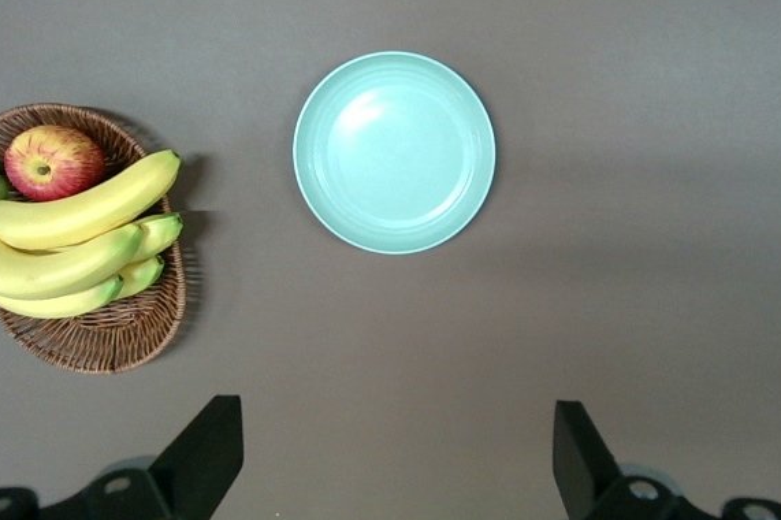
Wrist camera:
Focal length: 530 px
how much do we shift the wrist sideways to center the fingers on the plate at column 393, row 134 Looks like 30 mm to the left.
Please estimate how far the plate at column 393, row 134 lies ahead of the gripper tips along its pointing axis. Around 384 mm to go.
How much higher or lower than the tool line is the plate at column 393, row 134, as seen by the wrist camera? Target offset 125 mm up.
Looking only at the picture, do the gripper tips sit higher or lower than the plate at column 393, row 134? In the picture, the gripper tips appear lower than the plate at column 393, row 134.
